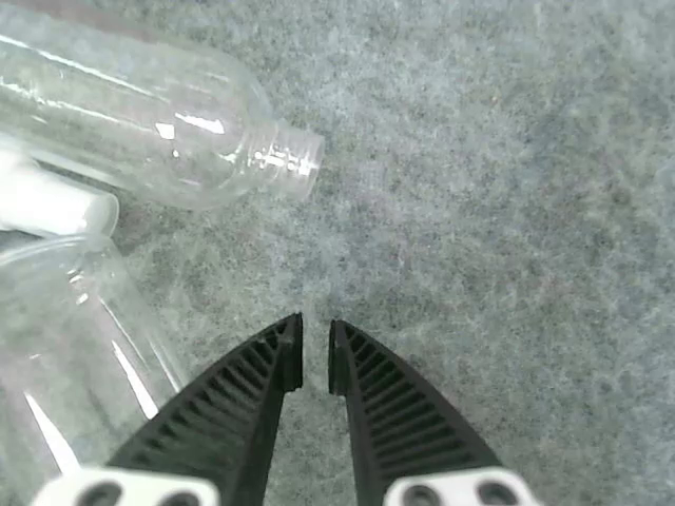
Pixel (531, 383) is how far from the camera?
5.7 inches

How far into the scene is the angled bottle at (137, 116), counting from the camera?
5.6 inches

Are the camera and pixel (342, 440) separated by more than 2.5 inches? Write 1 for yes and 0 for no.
1

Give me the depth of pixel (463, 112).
6.1 inches

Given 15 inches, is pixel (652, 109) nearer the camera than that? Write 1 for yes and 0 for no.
1

